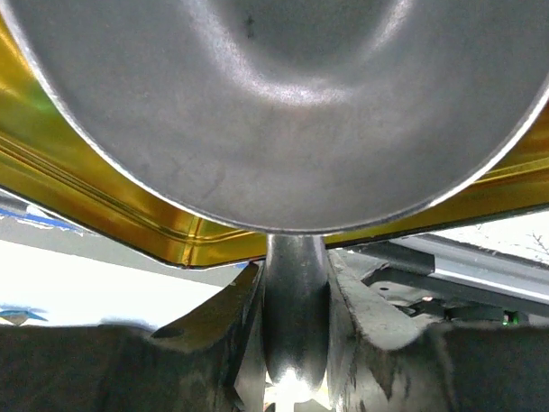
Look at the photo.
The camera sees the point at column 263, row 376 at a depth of 4 inches.
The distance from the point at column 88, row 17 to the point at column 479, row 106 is 3 inches.
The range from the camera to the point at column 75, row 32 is 3 inches.
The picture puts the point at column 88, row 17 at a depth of 3 inches.
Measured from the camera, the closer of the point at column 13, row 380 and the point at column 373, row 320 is the point at column 13, row 380.
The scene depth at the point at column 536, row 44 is 2 inches.
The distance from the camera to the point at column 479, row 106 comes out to 3 inches.
